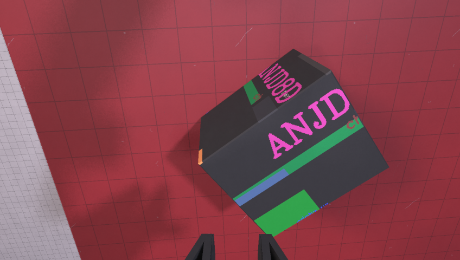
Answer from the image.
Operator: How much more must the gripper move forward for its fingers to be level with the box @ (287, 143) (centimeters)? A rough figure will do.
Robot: 7
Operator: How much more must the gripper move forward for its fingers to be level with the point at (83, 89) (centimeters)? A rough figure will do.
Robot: 13
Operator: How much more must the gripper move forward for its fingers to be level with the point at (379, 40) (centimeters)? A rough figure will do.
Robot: 16
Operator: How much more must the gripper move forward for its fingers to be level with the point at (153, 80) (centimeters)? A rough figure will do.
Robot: 14
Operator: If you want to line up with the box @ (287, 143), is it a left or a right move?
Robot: right
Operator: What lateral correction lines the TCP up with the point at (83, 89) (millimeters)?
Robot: 118 to the left
